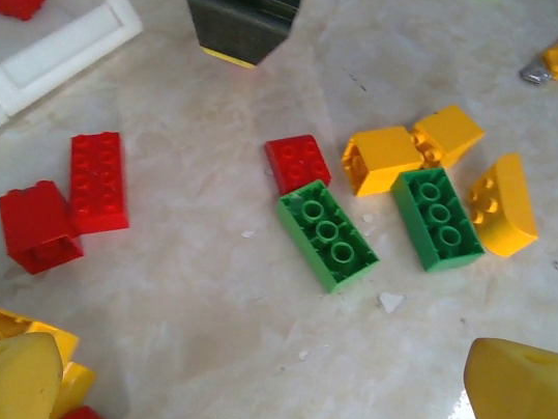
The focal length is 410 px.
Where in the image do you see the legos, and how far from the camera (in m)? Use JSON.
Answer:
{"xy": [326, 234], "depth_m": 0.253}

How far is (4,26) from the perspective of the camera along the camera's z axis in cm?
32.4

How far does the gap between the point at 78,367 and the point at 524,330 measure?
10.06 inches

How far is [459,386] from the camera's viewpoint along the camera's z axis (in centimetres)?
23.2

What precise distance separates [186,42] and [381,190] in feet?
0.675

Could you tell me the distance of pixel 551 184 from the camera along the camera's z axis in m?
0.310

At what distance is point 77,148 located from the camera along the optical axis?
255mm

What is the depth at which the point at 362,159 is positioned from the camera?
0.268 meters

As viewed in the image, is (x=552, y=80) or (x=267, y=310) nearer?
(x=267, y=310)

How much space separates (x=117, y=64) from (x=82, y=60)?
0.046m

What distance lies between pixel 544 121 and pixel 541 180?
0.062 meters

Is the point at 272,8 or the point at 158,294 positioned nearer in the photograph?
the point at 272,8

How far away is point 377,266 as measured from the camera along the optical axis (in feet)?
0.861

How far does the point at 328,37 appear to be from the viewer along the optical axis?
0.365 m

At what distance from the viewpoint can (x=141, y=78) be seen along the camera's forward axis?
31.8 centimetres

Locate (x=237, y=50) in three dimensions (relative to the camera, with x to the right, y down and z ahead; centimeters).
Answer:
(-2.5, -9.5, 24.2)

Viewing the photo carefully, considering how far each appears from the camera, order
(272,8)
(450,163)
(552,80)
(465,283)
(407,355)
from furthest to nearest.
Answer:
(552,80), (450,163), (465,283), (407,355), (272,8)

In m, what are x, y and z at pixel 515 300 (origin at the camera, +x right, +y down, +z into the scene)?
(0.148, 0.057, 0.261)
